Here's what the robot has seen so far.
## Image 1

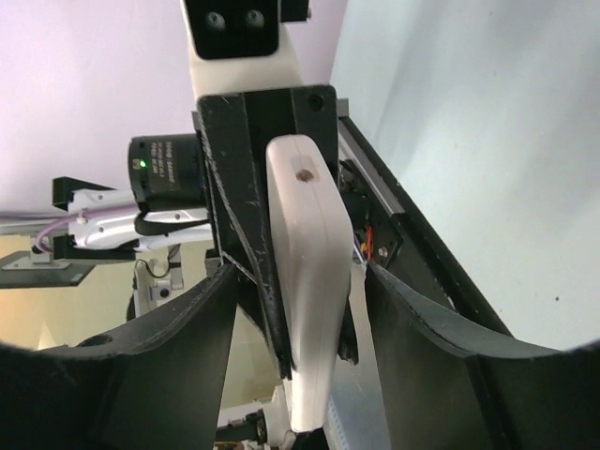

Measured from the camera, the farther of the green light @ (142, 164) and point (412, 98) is point (412, 98).
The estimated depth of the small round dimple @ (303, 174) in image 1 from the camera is 101 mm.
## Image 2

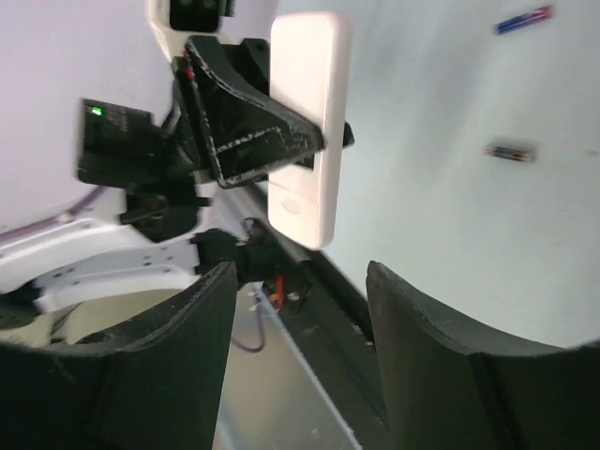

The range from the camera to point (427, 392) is 76 mm.
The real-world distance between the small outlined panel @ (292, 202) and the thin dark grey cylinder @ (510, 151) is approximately 213 mm.
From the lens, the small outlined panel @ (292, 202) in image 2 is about 231 mm away.
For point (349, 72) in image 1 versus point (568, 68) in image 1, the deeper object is point (349, 72) in image 1.
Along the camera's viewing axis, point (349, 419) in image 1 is 708 mm out.
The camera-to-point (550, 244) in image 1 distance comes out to 296 mm.
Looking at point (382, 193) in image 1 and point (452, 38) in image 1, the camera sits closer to point (452, 38) in image 1.
